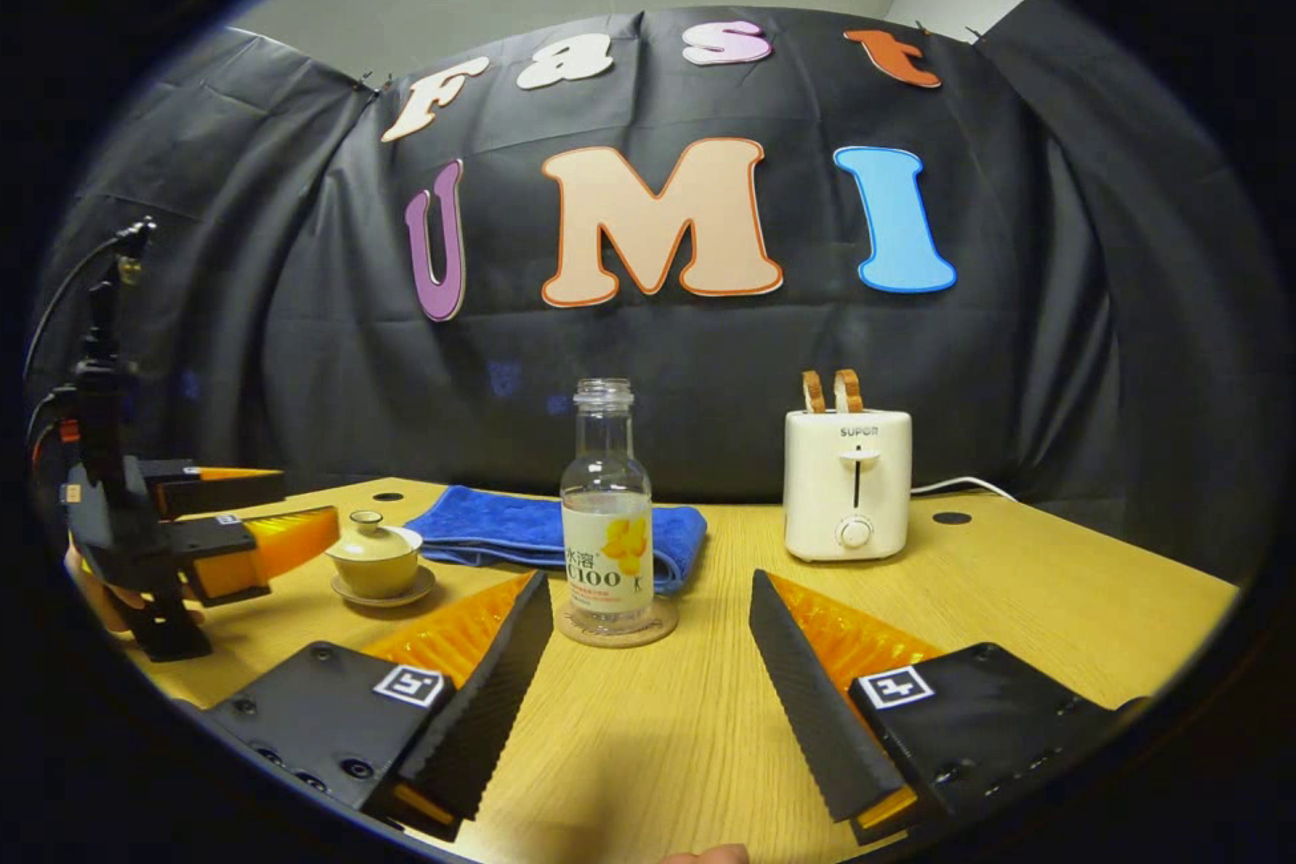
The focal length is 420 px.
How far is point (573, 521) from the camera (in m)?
0.26
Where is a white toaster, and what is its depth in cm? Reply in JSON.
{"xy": [847, 447], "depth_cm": 36.5}
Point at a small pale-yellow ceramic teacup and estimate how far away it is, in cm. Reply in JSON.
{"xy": [374, 556], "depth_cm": 25.0}
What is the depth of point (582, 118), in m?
0.63
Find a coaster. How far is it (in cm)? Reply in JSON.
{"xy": [663, 613], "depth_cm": 29.9}
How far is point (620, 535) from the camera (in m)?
0.26
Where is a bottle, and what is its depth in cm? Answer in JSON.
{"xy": [604, 483], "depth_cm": 26.4}
